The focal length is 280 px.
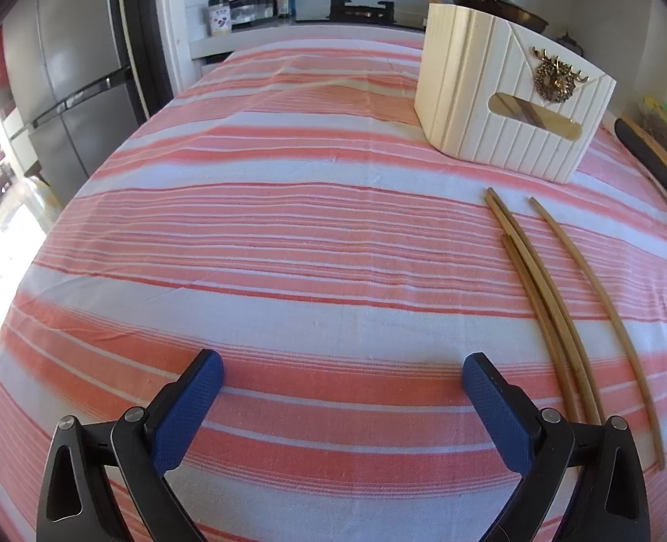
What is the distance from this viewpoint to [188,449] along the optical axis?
87 mm

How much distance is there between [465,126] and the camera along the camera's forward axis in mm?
179

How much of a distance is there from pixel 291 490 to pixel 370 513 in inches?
1.22

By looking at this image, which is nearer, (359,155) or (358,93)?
(359,155)

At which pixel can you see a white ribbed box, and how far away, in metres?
(510,103), 0.152 metres

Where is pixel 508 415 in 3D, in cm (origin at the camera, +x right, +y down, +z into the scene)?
(5.3, 4.4, 6.6)

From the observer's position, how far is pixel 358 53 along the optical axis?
42.1cm

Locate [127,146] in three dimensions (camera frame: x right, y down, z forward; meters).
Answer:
(-0.244, -0.147, 0.245)

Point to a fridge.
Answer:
[70, 84]

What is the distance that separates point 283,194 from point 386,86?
23.9cm

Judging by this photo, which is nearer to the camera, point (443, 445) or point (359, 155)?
point (443, 445)

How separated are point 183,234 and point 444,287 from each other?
0.490ft

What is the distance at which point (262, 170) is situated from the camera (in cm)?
18.6

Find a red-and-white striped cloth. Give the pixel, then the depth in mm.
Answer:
(298, 245), 148 mm

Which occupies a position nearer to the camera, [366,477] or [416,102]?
[366,477]

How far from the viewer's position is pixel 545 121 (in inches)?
6.03

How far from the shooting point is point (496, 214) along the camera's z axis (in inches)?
6.41

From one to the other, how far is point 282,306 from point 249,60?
20.97 inches

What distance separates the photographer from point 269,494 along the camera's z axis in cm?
7.9

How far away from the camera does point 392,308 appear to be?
4.95 inches
